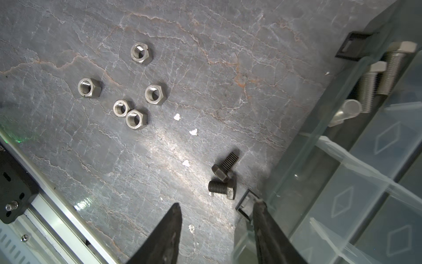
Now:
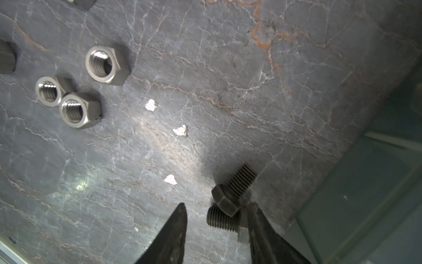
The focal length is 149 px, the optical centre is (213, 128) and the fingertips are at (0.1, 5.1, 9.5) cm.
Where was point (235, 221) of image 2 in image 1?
[225, 185]
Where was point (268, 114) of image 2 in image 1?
[245, 122]
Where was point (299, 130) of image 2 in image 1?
[263, 132]
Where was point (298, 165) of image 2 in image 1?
[264, 154]
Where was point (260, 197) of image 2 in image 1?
[242, 174]
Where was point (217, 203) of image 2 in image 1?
[214, 173]
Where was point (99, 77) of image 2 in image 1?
[151, 101]
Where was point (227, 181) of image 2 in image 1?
[221, 164]
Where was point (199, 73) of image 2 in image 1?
[205, 99]
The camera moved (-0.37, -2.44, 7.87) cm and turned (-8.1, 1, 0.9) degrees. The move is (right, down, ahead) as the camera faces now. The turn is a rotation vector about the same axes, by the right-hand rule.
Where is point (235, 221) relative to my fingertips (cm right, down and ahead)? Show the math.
Same point in image 1: (225, 185)
Lens distortion: small
Corrected for the turn = (225, 185) rotated by (8.1, -1, -0.9) degrees = (223, 162)
Parallax in y = 162 - 221 = -59 px
Pixels from centre = 162 - 128 = 34 px
Depth = (focal length * move down - pixels from centre * move ahead) / parallax = (149 * (-2.44) - 34 * 7.87) / (-59) = (-363.56 - 267.58) / (-59) = -631.14 / (-59) = 10.7 cm
Right of the camera ~ 1.6 cm
Down from the camera ~ 6.3 cm
From the fingertips = (right, down, depth) - fingertips = (1.6, 6.3, 10.7) - (0.1, 5.1, 9.5) = (1.5, 1.2, 1.2) cm
Would the fingertips close on that exact spot? maybe
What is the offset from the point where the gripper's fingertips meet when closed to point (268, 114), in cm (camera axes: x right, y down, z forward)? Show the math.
Same point in image 1: (245, 122)
Lens distortion: small
Corrected for the turn = (245, 122) rotated by (8.1, -1, -0.9) degrees = (243, 100)
Parallax in x = 243 - 268 = -25 px
Pixels from centre = 243 - 213 = 30 px
Depth = (focal length * move right - pixels from centre * move ahead) / parallax = (149 * (-0.37) - 30 * 7.87) / (-25) = (-55.13 - 236.1) / (-25) = -291.23 / (-25) = 11.6 cm
Right of the camera = (x - centre x) * depth / focal length = (268 - 213) * 11.6 / 149 = 4.3 cm
Down from the camera = (y - centre y) * depth / focal length = (114 - 128) * 11.6 / 149 = -1.1 cm
From the fingertips = (right, down, depth) - fingertips = (4.3, -1.1, 11.6) - (0.1, 5.1, 9.5) = (4.2, -6.2, 2.1) cm
Would the fingertips close on that exact spot? no
